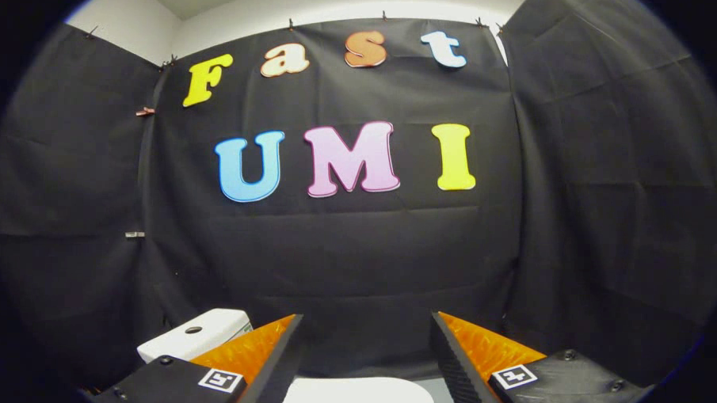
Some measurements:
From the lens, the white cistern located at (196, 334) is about 0.48 m away.
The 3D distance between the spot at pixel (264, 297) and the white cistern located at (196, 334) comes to 0.58 m.
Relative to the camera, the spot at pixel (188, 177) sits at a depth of 1.09 m.
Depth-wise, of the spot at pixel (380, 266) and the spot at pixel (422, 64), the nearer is the spot at pixel (380, 266).
